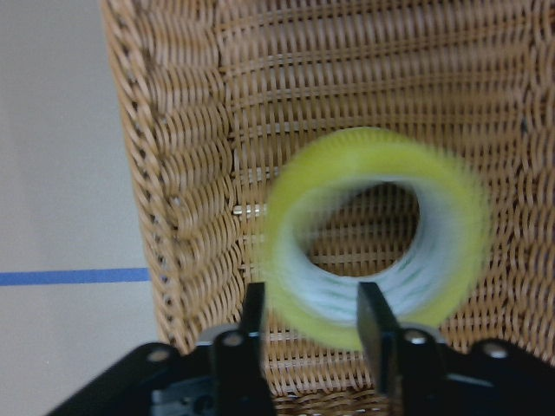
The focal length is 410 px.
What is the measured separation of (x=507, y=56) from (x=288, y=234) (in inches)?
6.07

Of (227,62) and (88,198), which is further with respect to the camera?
(88,198)

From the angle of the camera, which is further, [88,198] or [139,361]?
[88,198]

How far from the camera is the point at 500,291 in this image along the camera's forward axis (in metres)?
0.252

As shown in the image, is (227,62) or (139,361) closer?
(139,361)

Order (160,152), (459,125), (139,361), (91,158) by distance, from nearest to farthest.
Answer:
(139,361), (160,152), (459,125), (91,158)

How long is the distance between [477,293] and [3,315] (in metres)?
0.323

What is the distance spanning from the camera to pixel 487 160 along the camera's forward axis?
23.4cm

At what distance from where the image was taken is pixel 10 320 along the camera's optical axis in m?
0.288

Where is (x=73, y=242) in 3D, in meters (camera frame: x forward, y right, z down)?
(0.271, -0.141, 0.024)

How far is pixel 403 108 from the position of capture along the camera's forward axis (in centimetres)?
22.9

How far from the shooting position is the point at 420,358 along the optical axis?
10.2cm

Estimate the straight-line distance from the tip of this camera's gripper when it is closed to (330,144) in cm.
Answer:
7.5

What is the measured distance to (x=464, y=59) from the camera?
221 mm

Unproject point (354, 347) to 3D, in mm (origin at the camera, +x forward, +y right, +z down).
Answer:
(204, 35, 71)

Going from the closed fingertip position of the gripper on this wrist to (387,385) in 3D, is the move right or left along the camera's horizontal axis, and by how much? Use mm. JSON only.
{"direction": "right", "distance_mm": 18}

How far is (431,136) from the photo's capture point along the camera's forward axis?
232mm

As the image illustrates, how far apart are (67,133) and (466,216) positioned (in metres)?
0.234

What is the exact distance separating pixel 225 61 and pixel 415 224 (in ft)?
0.471

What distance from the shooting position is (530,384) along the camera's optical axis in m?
0.095

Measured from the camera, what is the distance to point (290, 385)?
274mm

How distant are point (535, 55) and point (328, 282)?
166mm

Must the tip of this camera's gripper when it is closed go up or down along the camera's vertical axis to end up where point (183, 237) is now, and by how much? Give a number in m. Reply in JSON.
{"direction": "up", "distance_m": 0.023}

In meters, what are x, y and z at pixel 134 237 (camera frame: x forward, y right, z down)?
(0.269, -0.099, 0.020)

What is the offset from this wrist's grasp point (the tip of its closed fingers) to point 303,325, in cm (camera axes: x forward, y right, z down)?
(4.9, -0.2, 2.2)

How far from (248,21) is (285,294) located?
0.147 meters

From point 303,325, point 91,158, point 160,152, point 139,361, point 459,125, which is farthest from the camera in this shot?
point 91,158
